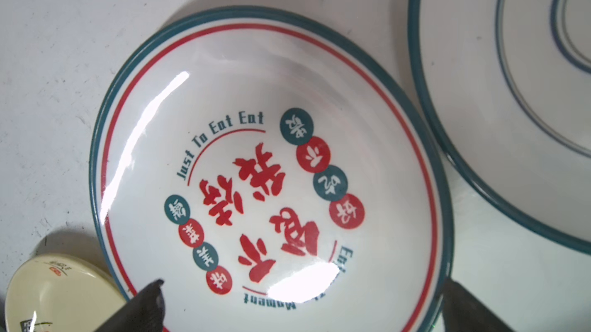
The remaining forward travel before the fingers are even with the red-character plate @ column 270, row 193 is 2.5 inches.
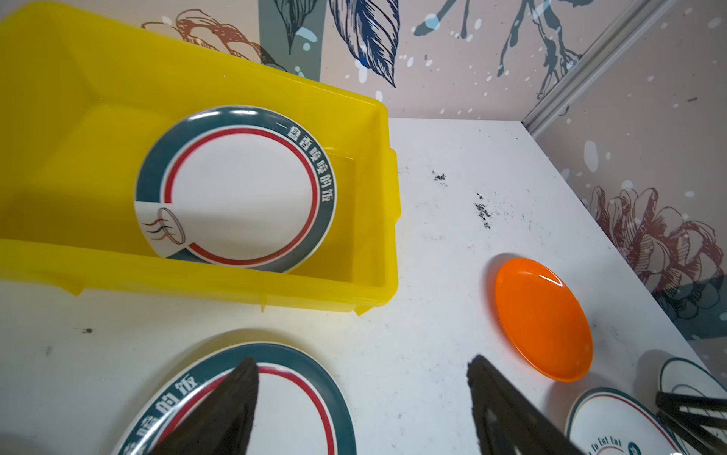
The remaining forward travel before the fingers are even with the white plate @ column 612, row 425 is 4.4 inches.
